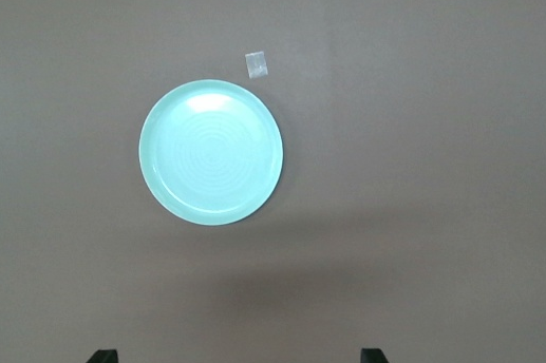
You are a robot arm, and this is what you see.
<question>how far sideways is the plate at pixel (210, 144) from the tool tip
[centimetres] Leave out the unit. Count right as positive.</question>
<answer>-6.1</answer>
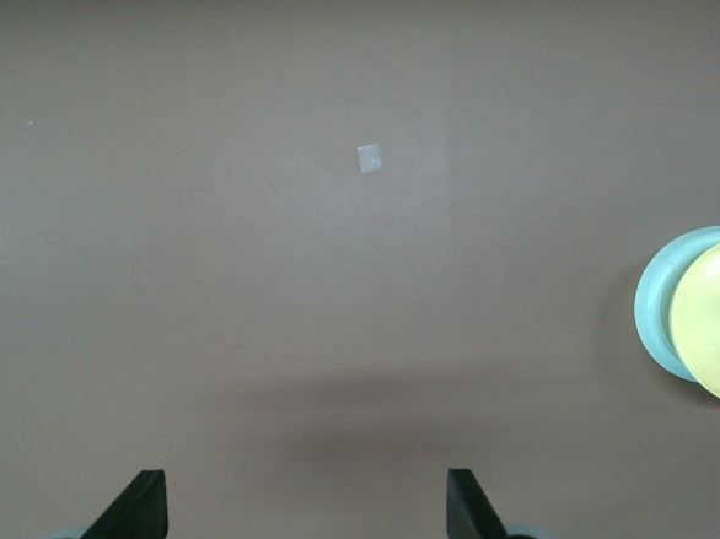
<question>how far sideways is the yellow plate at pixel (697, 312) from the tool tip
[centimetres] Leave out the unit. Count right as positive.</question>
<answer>+32.1</answer>
